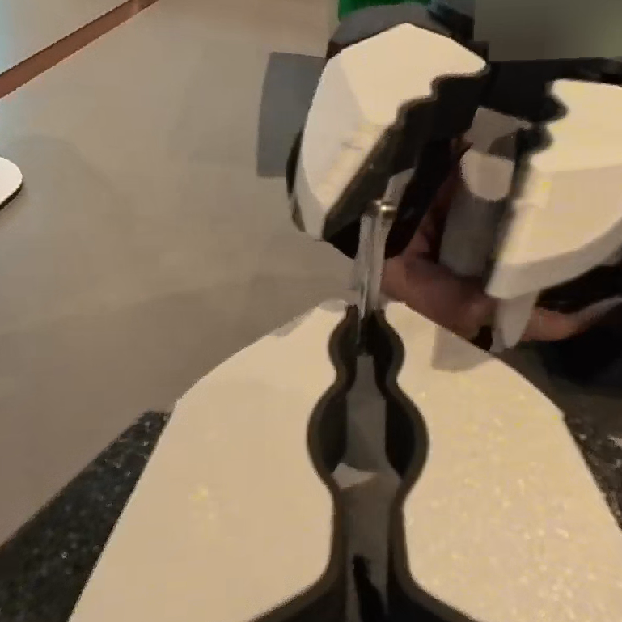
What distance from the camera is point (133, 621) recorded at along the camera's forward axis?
0.07 metres

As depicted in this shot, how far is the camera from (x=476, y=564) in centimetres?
7.0

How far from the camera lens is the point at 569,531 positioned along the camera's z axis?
0.241 feet

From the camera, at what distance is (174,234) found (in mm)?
319

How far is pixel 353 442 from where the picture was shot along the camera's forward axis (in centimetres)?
22.3
